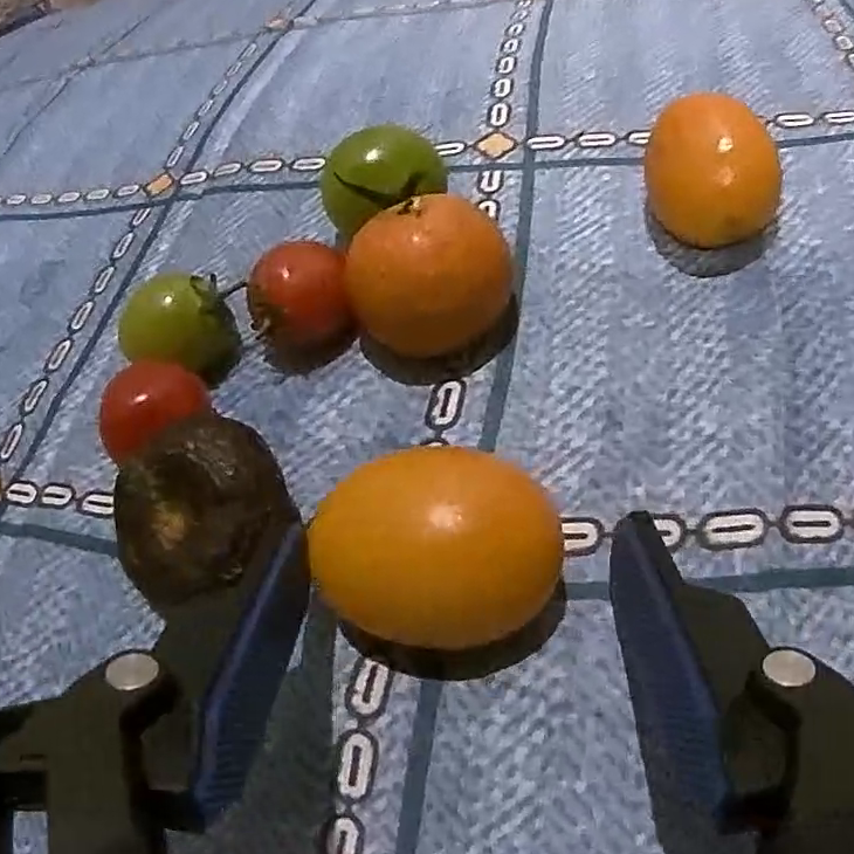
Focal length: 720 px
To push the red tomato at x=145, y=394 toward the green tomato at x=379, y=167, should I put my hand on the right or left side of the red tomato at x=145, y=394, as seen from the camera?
left

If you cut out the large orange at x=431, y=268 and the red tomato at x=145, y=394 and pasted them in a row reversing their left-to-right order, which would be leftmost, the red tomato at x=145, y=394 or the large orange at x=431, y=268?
the large orange

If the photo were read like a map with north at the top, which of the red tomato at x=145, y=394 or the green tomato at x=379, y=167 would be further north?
the green tomato

